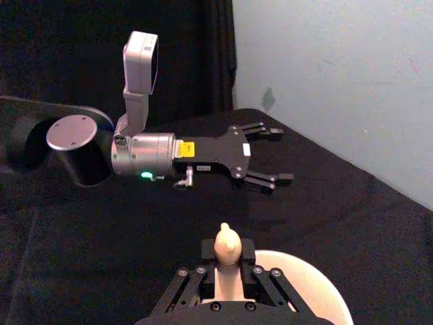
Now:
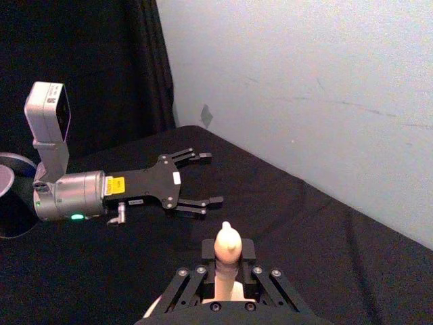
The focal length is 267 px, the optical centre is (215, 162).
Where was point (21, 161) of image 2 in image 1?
[102, 117]
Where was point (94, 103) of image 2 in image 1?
[159, 78]
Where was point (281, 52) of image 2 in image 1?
[368, 31]
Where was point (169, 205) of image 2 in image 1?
[238, 175]
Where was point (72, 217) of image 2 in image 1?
[142, 174]
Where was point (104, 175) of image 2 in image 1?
[175, 138]
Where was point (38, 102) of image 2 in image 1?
[136, 49]
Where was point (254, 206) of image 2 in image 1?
[315, 193]
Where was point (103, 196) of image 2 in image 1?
[173, 157]
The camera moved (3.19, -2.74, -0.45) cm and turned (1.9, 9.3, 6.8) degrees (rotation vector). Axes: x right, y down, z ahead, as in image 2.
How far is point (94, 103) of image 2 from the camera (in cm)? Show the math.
In image 1: (159, 78)
Lens distortion: small
With the camera's turn undone = (159, 78) rotated by (-1.9, -9.3, -6.8) degrees = (103, 94)
Parallax in x = 103 - 94 = 9 px, too small to triangulate
Depth ≈ 86.2 cm
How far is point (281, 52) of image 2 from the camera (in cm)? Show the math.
In image 1: (368, 31)
Lens distortion: small
With the camera's turn undone = (368, 31) rotated by (-1.9, -9.3, -6.8) degrees = (299, 37)
Parallax in x = 299 - 281 = 18 px
Pixels from centre = 299 - 215 = 84 px
Depth = (focal length · move right - pixels from centre · move ahead) / parallax = (267 · 3.19 - 84 · (-0.45)) / 18 = (851.73 - (-37.8)) / 18 = 889.53 / 18 = 49.4 cm
